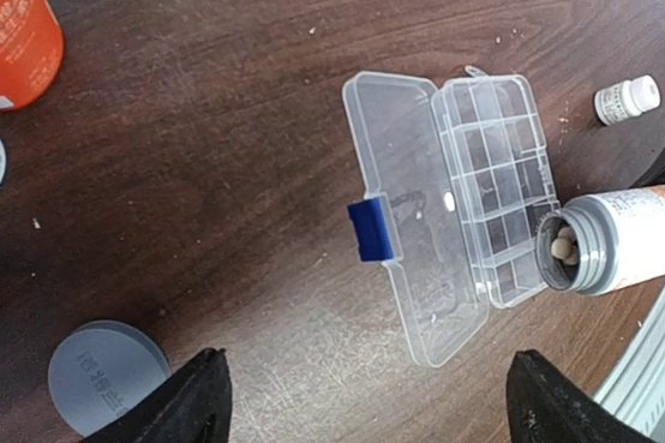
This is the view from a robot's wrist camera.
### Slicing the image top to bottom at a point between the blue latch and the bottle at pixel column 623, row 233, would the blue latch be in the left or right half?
left

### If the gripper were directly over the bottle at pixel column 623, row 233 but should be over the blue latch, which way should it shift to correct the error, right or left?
left

